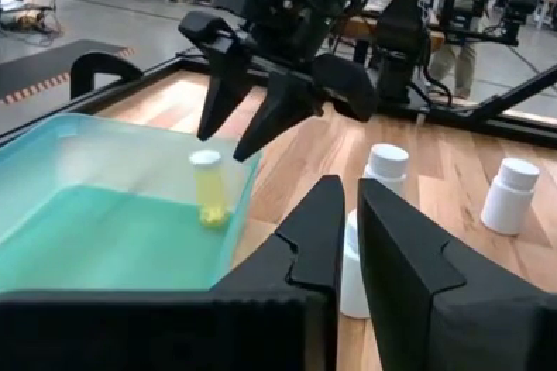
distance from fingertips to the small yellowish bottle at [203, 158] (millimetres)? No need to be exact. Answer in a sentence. The gap is 291mm.
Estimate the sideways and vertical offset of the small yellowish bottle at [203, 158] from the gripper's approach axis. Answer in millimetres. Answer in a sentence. It's 102mm left and 103mm down in the gripper's frame.
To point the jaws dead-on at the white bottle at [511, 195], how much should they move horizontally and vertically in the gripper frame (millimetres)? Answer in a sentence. The sideways and vertical offset from the gripper's axis to the white bottle at [511, 195] is 187mm right and 167mm down.
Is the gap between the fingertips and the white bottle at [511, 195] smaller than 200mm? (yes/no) No.
